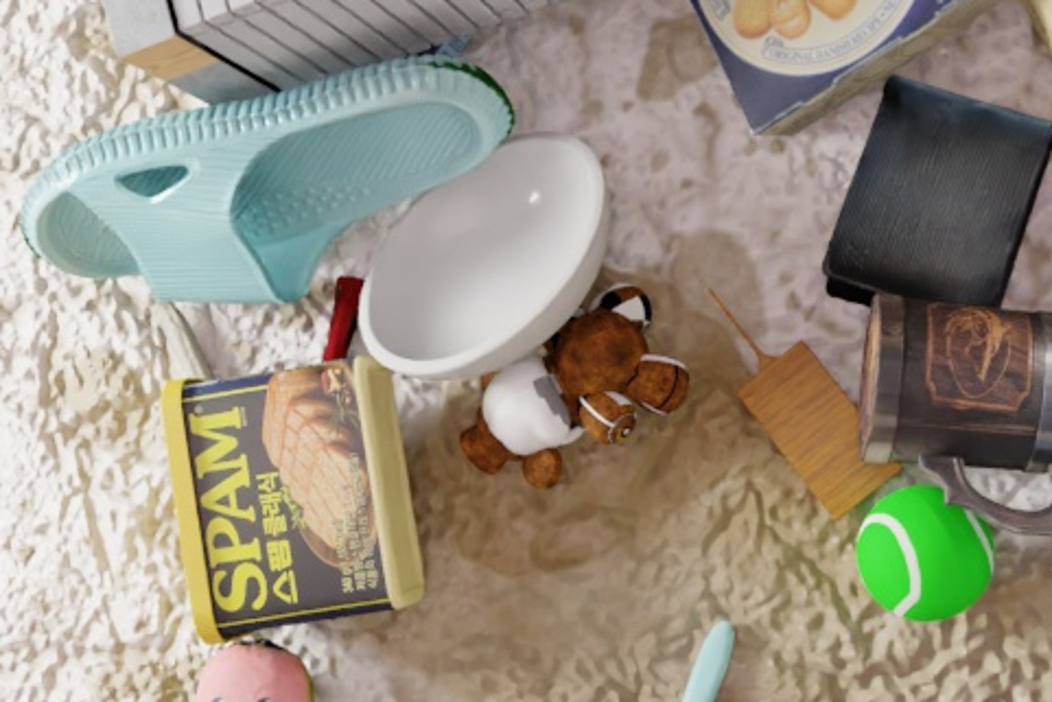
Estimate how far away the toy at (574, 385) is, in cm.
101.5
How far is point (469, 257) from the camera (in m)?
0.989
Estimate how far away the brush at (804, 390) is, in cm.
100.5
